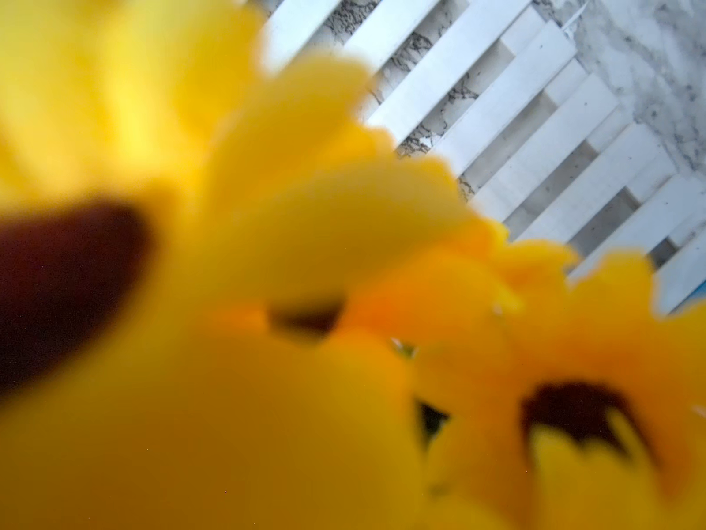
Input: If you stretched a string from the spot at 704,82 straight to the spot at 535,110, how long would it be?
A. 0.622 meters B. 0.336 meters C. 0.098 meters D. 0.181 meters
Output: C.
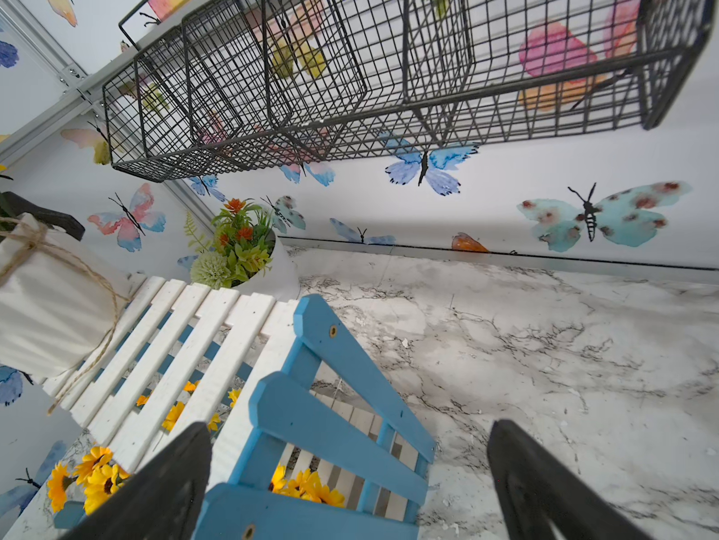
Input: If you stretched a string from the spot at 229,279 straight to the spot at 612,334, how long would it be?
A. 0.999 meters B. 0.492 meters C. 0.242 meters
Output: B.
